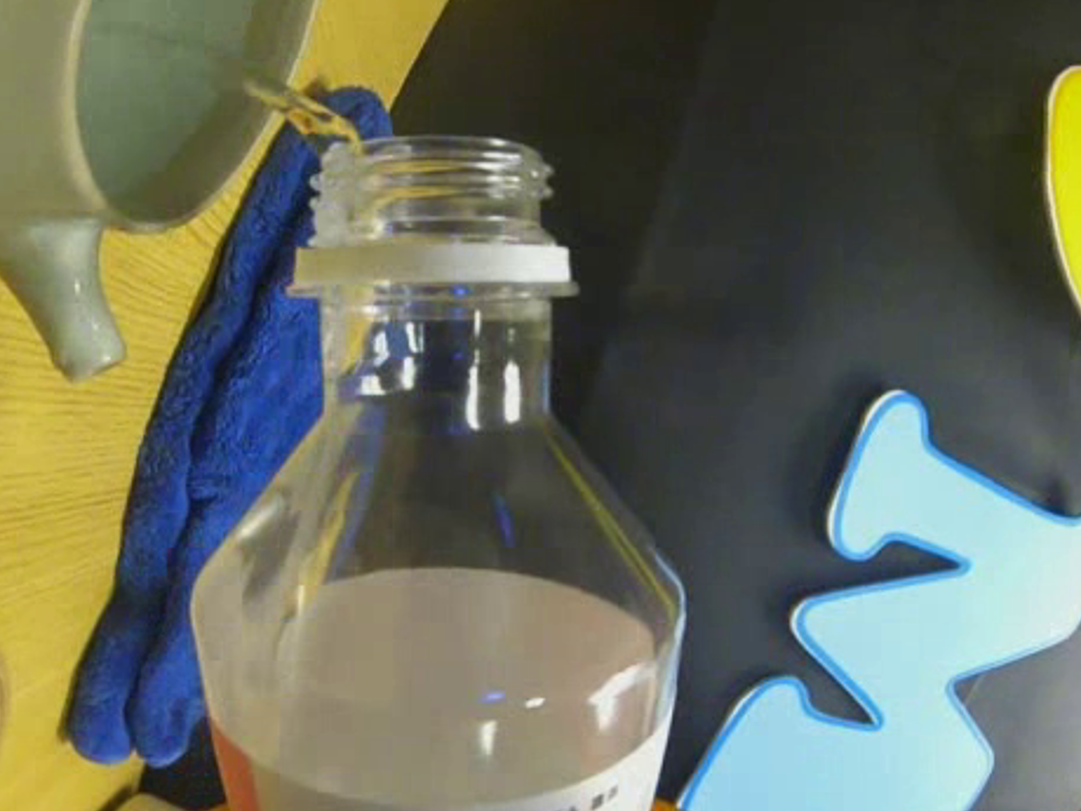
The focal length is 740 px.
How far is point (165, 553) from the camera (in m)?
0.304
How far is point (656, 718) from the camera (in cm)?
7.7
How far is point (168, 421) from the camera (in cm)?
29.1
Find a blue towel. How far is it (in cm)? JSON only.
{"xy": [236, 410], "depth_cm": 30.2}
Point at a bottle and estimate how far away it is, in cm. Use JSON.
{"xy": [435, 598], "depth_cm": 7.1}
